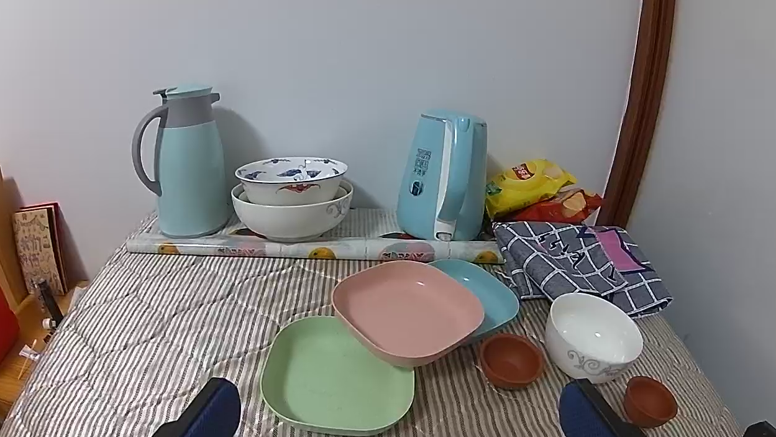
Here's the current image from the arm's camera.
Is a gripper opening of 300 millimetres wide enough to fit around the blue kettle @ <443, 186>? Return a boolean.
True
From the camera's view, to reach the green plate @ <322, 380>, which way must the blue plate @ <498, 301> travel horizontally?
Left.
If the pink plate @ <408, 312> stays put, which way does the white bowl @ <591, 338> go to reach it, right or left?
Left.
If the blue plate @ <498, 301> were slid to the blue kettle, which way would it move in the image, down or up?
Up.
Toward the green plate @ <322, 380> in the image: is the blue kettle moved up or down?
Down.
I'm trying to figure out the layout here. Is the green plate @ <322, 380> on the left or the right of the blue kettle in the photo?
Left.
